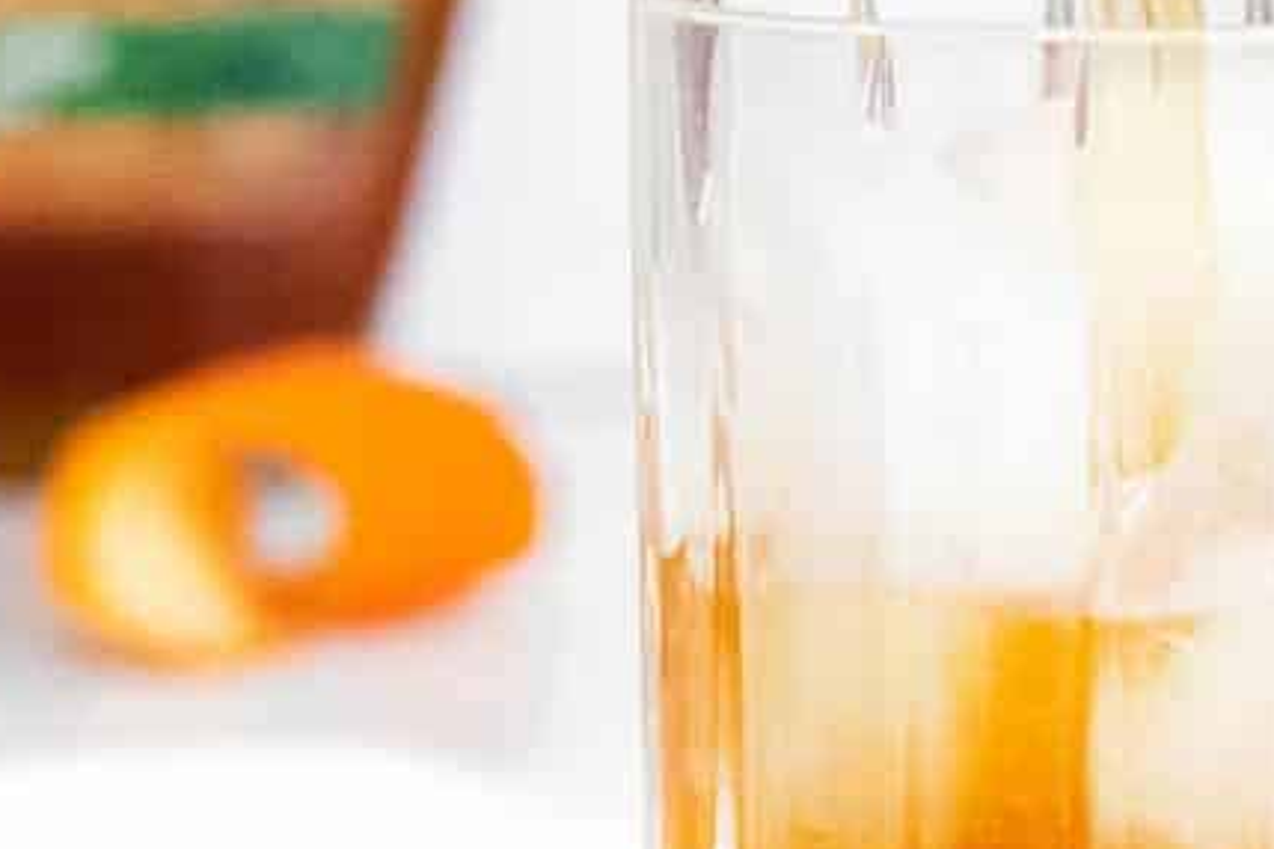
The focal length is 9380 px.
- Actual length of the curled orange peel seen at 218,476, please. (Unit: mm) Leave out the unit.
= 59
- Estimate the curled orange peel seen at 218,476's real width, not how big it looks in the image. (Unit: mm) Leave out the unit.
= 34
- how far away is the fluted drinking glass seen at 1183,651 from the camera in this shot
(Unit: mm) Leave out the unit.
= 655
